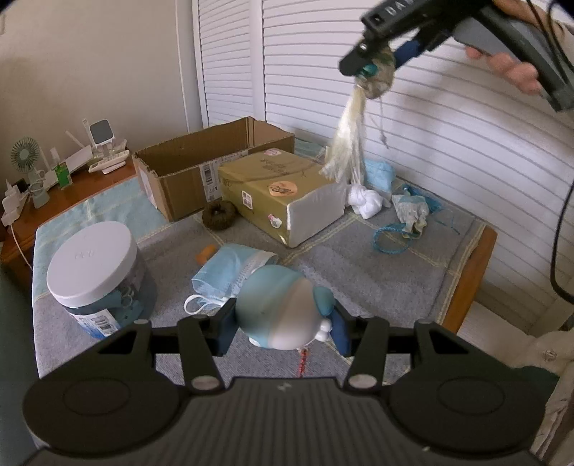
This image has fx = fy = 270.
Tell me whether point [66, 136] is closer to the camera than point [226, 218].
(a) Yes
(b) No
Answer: b
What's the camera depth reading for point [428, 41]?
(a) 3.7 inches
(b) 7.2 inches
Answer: b
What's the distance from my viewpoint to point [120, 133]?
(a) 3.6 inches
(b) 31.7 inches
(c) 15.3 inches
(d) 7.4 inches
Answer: b
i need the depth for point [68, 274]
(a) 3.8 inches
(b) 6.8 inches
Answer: b
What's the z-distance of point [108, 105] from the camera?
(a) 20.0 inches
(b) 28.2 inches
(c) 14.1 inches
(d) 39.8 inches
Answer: b
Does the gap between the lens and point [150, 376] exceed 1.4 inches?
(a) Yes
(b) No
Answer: a
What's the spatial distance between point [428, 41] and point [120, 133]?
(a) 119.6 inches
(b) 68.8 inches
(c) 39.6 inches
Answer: c
